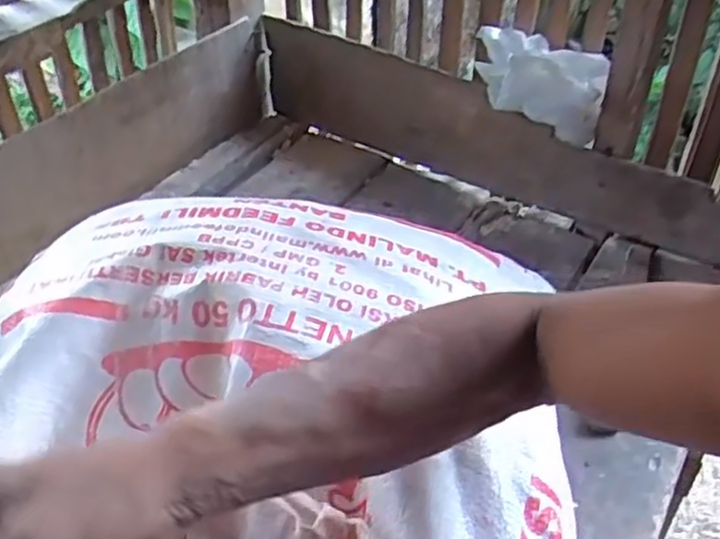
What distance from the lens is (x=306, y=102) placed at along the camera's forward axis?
118.4 centimetres

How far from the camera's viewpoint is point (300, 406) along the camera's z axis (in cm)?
36.8

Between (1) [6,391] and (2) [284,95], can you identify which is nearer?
(1) [6,391]

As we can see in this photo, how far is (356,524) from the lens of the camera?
0.454 m

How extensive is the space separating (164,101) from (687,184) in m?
0.705

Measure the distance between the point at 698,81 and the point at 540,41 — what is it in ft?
0.620

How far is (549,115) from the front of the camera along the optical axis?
871mm

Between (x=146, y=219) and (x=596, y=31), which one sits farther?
(x=596, y=31)

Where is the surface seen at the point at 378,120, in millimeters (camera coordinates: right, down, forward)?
(26, -217, 1072)

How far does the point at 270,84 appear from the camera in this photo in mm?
1221

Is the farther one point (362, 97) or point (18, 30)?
point (362, 97)

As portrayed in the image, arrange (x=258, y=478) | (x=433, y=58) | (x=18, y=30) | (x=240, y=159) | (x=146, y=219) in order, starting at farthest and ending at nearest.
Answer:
(x=433, y=58) > (x=240, y=159) > (x=18, y=30) > (x=146, y=219) > (x=258, y=478)

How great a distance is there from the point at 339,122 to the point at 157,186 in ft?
0.973

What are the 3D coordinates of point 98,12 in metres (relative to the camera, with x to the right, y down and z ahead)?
(-0.352, -0.346, 0.989)

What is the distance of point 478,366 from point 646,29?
533mm

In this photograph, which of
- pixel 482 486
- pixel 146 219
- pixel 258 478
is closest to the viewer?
pixel 258 478

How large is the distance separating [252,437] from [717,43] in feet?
2.330

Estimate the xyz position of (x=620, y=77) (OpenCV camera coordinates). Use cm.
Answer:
(28.9, -21.2, 81.4)

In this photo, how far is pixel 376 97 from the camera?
1038 mm

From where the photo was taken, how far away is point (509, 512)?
477mm

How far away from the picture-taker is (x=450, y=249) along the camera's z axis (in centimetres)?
63.9

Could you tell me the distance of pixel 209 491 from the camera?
34.3cm

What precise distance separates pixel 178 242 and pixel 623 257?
1.894ft
